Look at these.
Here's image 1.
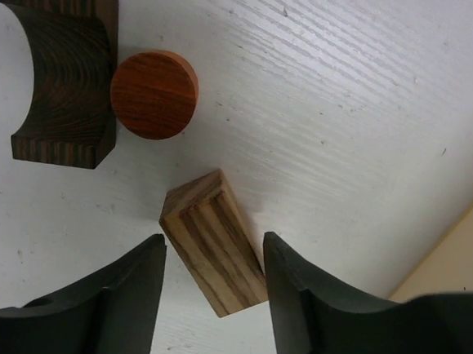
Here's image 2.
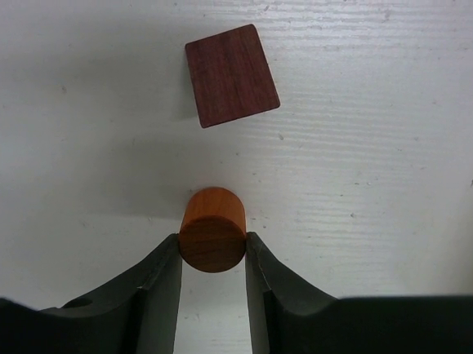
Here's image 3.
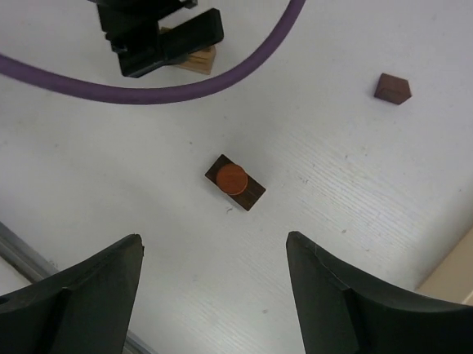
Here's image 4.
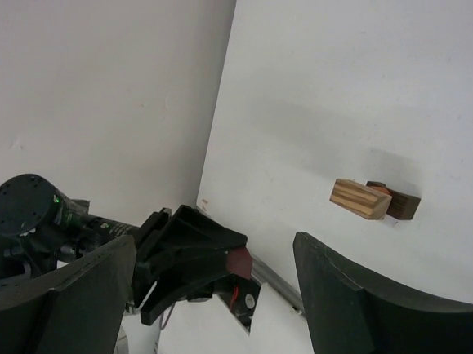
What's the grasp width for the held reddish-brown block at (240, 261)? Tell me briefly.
Probably around 2.7 centimeters.
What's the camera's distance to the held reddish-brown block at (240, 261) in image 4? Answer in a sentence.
The depth is 33.3 centimeters.
